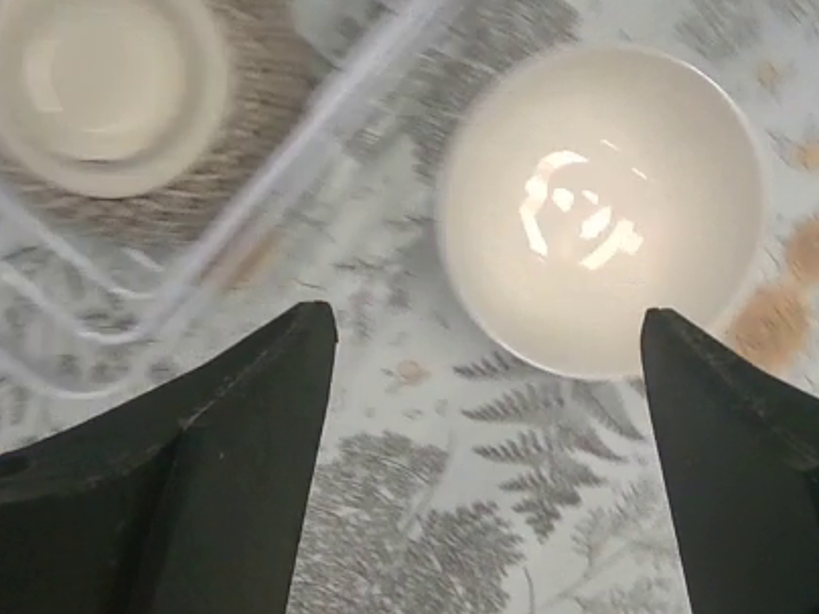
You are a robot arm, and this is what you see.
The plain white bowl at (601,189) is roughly 116 millimetres across.
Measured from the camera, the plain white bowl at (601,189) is 339 millimetres away.
